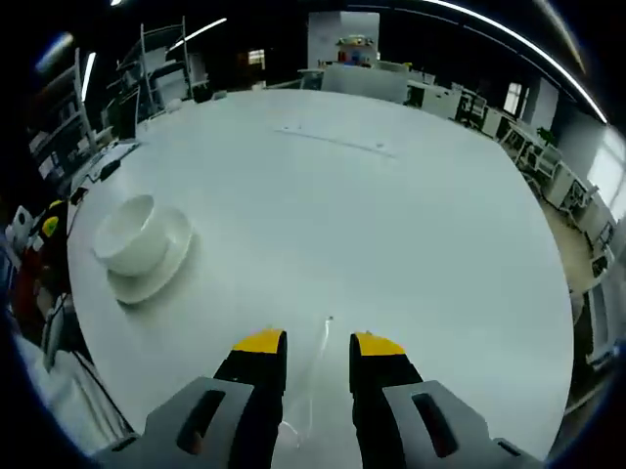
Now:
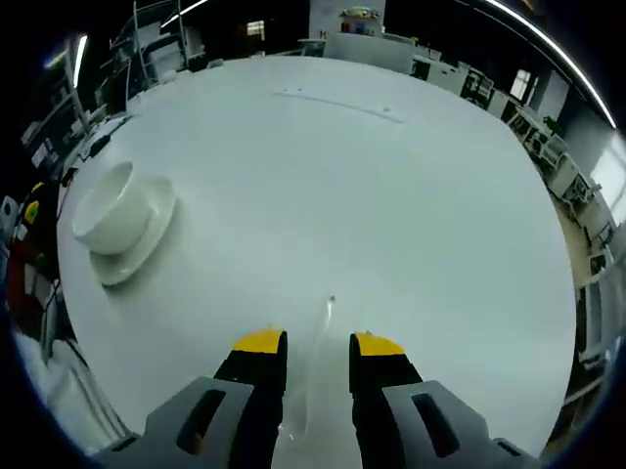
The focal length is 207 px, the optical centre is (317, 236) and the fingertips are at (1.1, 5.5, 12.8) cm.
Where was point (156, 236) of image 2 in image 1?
[173, 267]
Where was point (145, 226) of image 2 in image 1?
[163, 255]
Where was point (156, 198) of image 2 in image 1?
[174, 230]
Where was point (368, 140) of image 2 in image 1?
[363, 176]
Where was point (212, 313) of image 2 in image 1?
[225, 331]
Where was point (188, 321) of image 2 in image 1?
[203, 339]
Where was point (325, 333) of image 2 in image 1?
[324, 349]
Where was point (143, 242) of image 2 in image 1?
[161, 270]
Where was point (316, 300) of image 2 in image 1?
[316, 319]
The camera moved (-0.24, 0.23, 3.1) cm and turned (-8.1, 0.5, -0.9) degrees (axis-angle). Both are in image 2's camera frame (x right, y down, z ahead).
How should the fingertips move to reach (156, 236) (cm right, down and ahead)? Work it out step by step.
Same point in image 1: (173, 267)
Lens distortion: too large to triangulate
Estimated depth ≈ 15.6 cm
Right of the camera ≈ -15.7 cm
Down from the camera ≈ 0.1 cm
From the fingertips = (right, down, depth) - fingertips = (-15.7, 0.1, 15.6) - (1.1, 5.5, 12.8) = (-16.8, -5.4, 2.8) cm
Between the fingers? no
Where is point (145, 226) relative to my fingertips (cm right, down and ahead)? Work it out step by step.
Same point in image 1: (163, 255)
Lens distortion: too large to triangulate
Estimated depth ≈ 16.9 cm
Right of the camera ≈ -19.0 cm
Down from the camera ≈ -1.1 cm
From the fingertips = (right, down, depth) - fingertips = (-19.0, -1.1, 16.9) - (1.1, 5.5, 12.8) = (-20.1, -6.6, 4.1) cm
Between the fingers? no
